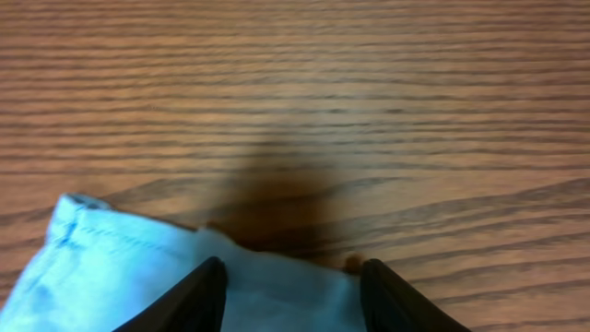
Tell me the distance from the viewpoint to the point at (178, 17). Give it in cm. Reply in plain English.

The camera sees the point at (178, 17) at a depth of 11.7 cm.

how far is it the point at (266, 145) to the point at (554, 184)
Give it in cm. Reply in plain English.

The actual distance between the point at (266, 145) and the point at (554, 184) is close to 10.8 cm.

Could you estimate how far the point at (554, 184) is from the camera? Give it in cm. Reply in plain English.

From the viewpoint of this photo, the point at (554, 184) is 11.0 cm away.

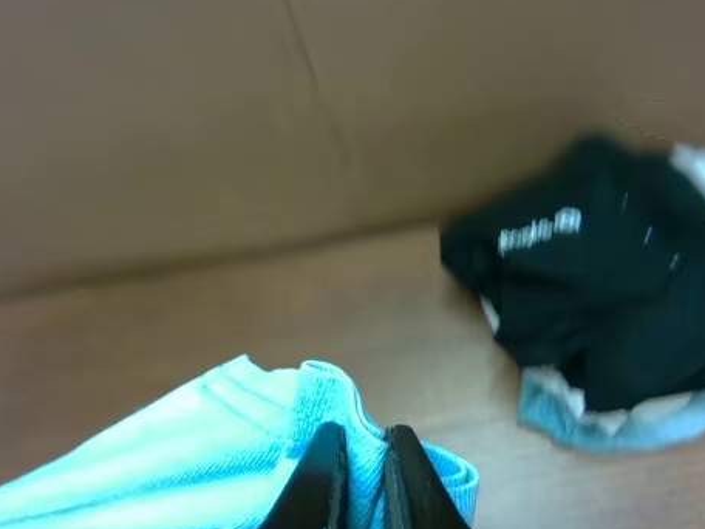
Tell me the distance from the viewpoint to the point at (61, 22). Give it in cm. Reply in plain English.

The camera sees the point at (61, 22) at a depth of 38.3 cm.

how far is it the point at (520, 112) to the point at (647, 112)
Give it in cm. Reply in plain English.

The actual distance between the point at (520, 112) and the point at (647, 112) is close to 13.5 cm.

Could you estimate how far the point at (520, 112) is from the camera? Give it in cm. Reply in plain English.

From the viewpoint of this photo, the point at (520, 112) is 49.8 cm away.

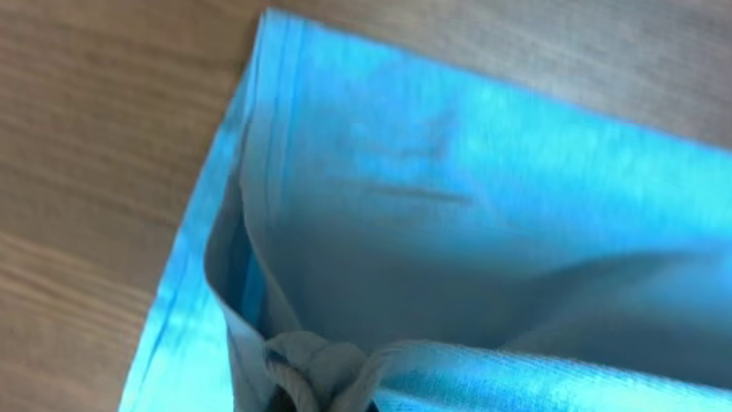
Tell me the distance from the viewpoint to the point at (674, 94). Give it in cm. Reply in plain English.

The camera sees the point at (674, 94) at a depth of 24.9 cm.

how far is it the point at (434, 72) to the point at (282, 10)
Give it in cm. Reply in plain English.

The actual distance between the point at (434, 72) and the point at (282, 10) is close to 7.4 cm.

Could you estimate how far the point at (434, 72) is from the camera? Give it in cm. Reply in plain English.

From the viewpoint of this photo, the point at (434, 72) is 23.7 cm away.

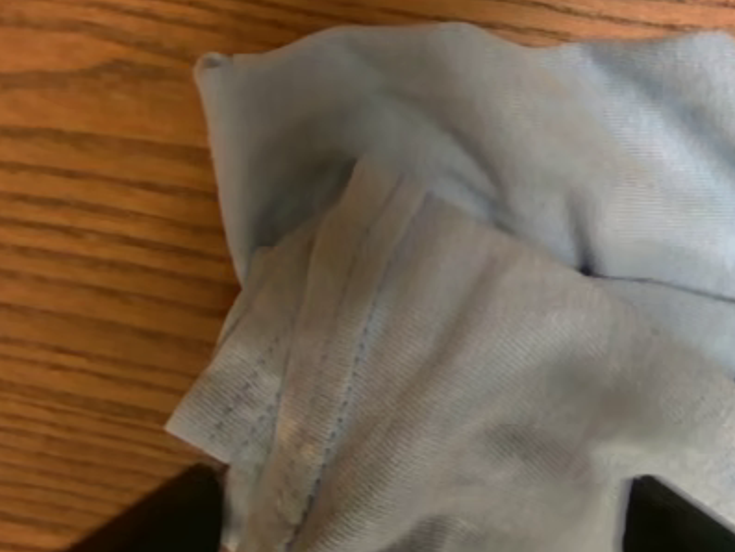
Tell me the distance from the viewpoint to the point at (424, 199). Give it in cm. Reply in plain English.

The camera sees the point at (424, 199) at a depth of 12.0 cm.

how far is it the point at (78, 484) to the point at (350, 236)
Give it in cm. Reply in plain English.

The actual distance between the point at (78, 484) and the point at (350, 236) is close to 10.4 cm.

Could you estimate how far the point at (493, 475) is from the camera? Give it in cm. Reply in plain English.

From the viewpoint of this photo, the point at (493, 475) is 12.3 cm away.

